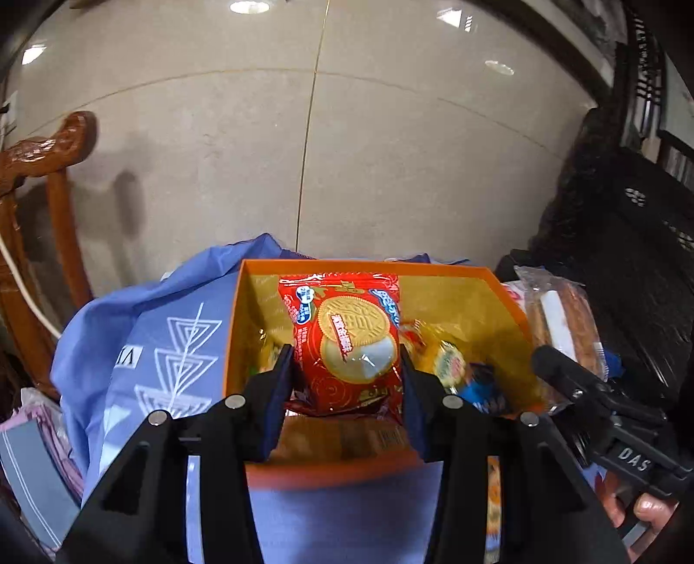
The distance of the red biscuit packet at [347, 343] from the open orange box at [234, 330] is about 5.5in.
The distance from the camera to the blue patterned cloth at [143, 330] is 12.0in.
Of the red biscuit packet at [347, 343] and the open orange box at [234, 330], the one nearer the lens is the red biscuit packet.
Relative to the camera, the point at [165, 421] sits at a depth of 2.4in.
